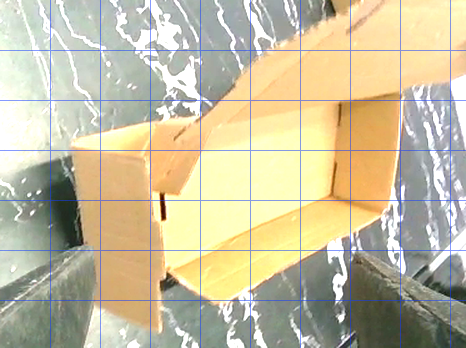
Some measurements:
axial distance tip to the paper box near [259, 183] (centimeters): 15
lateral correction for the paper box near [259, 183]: right
